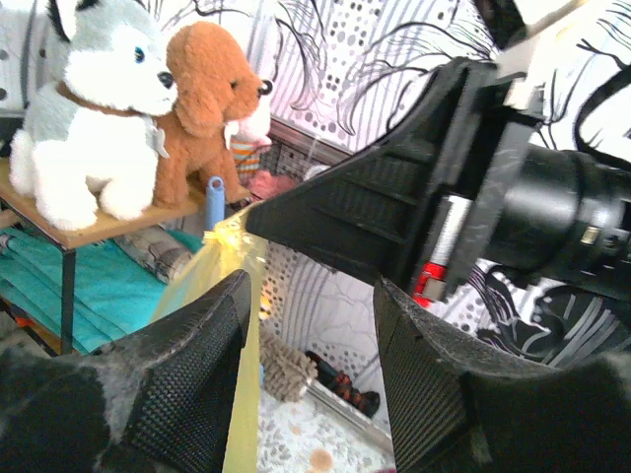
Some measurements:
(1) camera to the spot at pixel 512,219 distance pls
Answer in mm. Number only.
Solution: 167
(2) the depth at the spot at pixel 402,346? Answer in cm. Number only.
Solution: 10.0
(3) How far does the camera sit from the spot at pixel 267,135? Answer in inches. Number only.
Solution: 30.5
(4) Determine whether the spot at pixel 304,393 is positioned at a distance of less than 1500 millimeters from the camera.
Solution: yes
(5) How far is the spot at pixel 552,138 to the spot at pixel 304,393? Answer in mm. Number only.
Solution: 617
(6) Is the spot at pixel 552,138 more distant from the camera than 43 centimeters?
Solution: yes
